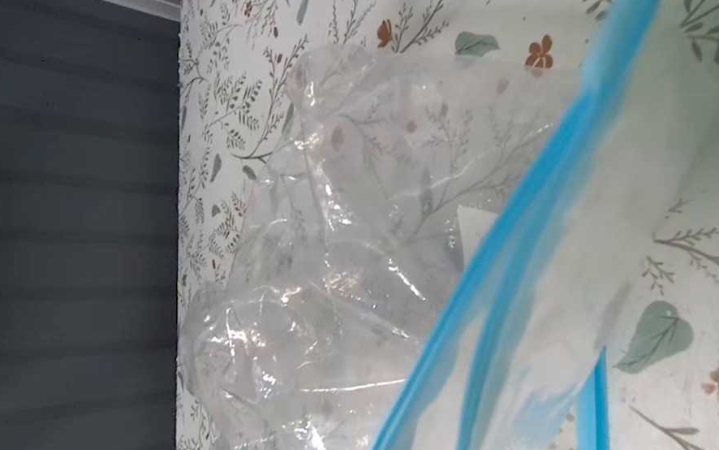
How far is the spot at pixel (252, 136) from me, looking through this camera (centimeters)? No need to be exact. Don't use digits.
=> fifty centimetres
what is distance of the spot at pixel (347, 87) to the camera
Answer in centimeters. No need to be exact. Don't use digits.
=> thirty-six centimetres
Estimate depth: the spot at pixel (27, 149). Answer in centimeters. No need to be exact. Don't use digits.
=> sixty-four centimetres
What's the camera depth reading for the spot at pixel (94, 361) (centimeters)? No need to be exact. Don't use digits.
=> sixty-five centimetres
